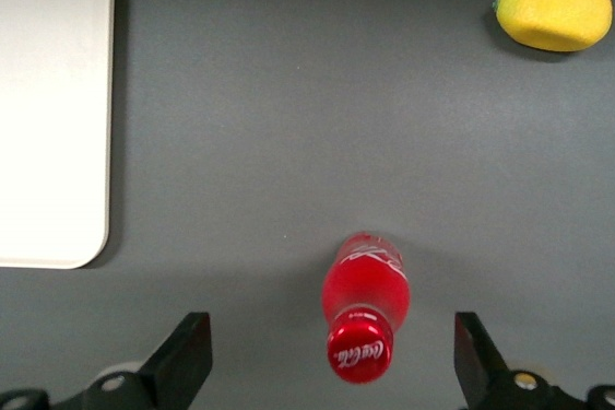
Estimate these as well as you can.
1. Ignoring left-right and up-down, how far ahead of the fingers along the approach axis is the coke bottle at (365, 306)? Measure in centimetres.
2.4
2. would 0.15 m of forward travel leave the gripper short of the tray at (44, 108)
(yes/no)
Yes.
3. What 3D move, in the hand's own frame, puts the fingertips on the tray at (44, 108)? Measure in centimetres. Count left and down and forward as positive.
26.3, -8.4, 22.1
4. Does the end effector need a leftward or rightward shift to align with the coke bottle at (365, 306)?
right
